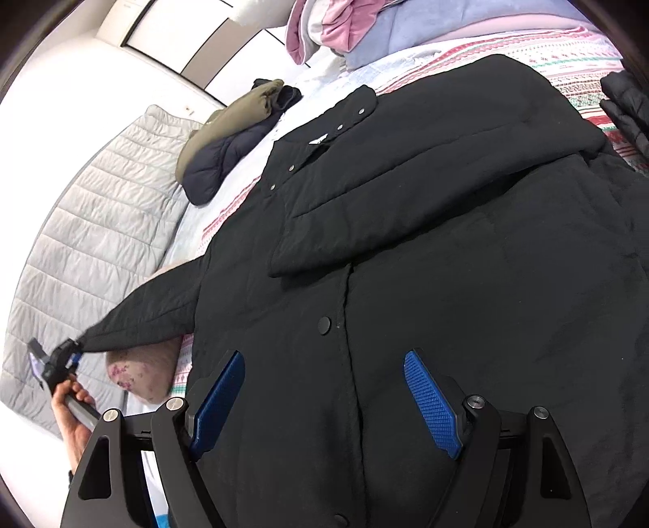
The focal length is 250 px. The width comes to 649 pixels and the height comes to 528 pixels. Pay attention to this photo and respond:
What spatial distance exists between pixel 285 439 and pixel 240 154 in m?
0.82

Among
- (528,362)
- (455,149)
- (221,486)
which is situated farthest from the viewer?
(221,486)

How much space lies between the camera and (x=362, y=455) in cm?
13.8

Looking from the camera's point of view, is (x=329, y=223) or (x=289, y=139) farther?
(x=289, y=139)

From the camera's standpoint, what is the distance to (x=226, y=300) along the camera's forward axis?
12.70 inches

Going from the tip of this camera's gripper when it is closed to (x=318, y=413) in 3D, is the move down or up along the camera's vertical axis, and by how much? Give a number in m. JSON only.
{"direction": "down", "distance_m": 0.063}

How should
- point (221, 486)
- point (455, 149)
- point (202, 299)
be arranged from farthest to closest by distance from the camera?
point (202, 299)
point (221, 486)
point (455, 149)

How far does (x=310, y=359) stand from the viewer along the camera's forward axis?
200 millimetres

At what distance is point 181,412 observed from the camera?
6.6cm

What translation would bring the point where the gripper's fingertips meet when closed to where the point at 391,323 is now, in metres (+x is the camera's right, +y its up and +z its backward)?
(0.044, 0.009, -0.036)

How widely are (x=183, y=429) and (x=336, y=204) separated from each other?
0.21 meters

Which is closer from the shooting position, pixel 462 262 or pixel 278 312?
pixel 462 262

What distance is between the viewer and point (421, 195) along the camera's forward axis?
17.9 cm

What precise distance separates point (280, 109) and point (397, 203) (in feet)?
2.26

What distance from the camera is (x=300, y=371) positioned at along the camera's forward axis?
0.20 meters

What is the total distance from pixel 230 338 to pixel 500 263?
0.959 ft

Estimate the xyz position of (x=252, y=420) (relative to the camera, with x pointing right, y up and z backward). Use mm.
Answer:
(-71, -135, -214)

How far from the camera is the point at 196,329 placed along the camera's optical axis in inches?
13.84

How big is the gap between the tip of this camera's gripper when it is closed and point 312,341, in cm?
7.8

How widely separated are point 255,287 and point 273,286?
33mm

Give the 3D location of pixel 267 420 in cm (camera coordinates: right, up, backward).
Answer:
(-5.2, -12.6, -20.2)

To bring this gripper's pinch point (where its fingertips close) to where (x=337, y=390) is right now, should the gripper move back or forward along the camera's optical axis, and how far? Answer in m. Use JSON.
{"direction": "forward", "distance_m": 0.043}

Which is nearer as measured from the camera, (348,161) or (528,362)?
(528,362)

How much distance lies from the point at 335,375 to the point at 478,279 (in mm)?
121

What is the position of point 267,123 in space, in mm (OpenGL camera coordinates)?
(-185, 510, -669)

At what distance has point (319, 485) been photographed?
14.4 centimetres

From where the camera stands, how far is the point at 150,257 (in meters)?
0.78
